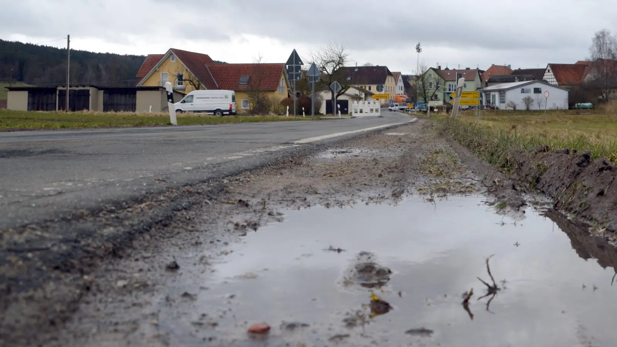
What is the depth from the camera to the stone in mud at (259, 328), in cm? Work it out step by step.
Edges: (247, 329), (270, 327)
True size across the view ≈ 8.7 cm
Size in pixels = √((270 − 247)² + (329 − 327)²) = 23 px
Focal length ≈ 610 px
Distance = focal length × true size ÷ size in pixels = 610 × 8.7 ÷ 23 = 230.7 cm
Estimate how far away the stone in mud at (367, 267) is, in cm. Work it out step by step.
Edges: (344, 273), (392, 273)
True size across the view ≈ 24.0 cm
Size in pixels = 392 − 344 = 48 px
Distance = focal length × true size ÷ size in pixels = 610 × 24.0 ÷ 48 = 305.0 cm
